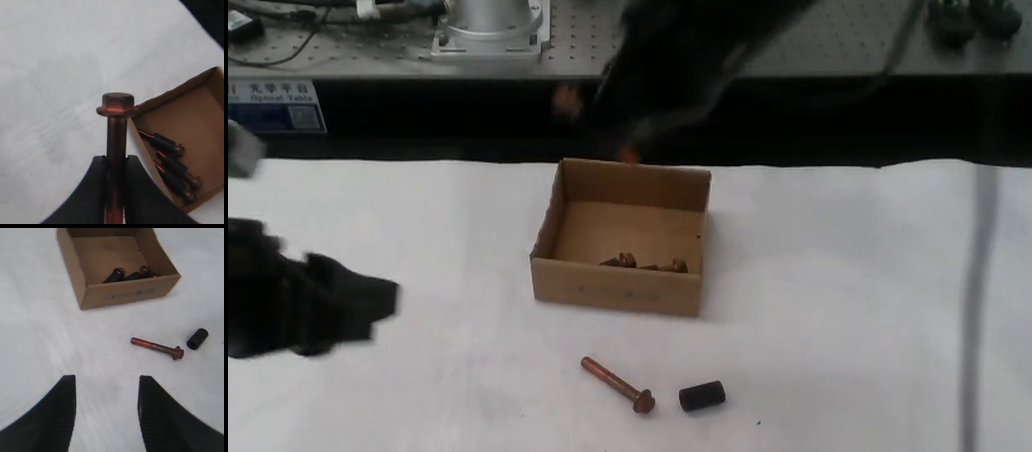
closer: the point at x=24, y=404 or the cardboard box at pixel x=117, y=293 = point at x=24, y=404
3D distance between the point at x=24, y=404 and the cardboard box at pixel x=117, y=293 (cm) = 18.4
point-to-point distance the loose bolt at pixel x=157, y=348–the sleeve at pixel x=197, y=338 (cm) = 6.5
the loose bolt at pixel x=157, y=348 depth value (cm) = 31.8
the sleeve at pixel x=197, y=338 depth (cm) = 33.5
